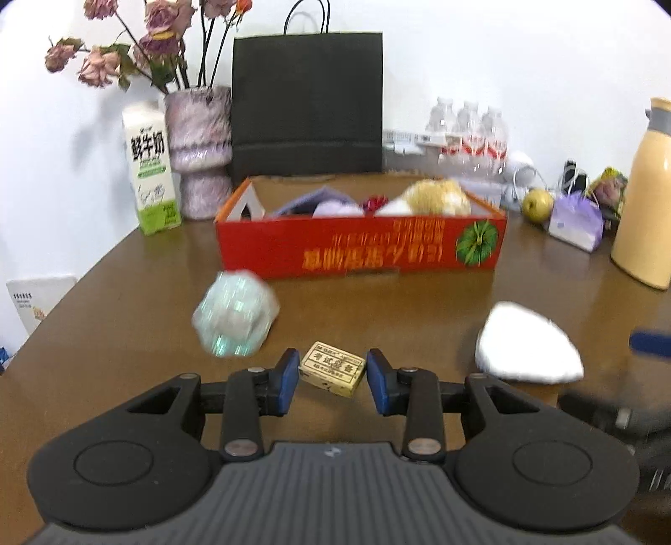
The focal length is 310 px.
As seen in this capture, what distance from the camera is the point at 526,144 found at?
1.989 ft

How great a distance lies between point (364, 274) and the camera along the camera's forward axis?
344 millimetres

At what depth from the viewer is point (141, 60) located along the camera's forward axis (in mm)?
379

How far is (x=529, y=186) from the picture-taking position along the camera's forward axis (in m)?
0.613

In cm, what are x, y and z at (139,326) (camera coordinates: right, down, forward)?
(-19.0, 4.6, 26.2)

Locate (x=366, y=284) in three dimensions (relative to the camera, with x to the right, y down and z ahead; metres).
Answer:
(0.035, 0.005, 0.327)

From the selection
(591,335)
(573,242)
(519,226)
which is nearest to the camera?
(591,335)

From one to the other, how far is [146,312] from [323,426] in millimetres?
219

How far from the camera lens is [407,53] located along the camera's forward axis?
1.661 feet

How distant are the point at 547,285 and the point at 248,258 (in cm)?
35.6

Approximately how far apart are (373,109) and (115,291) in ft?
1.543

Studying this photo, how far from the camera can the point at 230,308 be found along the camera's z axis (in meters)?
0.212

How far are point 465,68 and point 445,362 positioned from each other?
24.85 inches

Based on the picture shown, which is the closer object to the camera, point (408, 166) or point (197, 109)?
point (197, 109)

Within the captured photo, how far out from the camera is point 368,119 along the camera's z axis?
1.546 feet

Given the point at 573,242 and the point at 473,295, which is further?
the point at 573,242

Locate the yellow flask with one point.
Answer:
(645, 197)

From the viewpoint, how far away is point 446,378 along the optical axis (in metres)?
0.210
